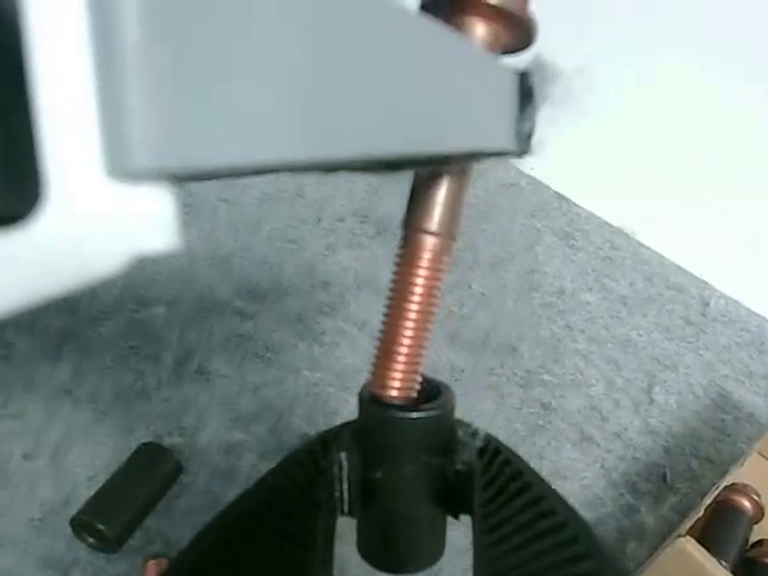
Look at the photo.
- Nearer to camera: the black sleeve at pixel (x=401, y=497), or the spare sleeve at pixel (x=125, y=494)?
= black sleeve
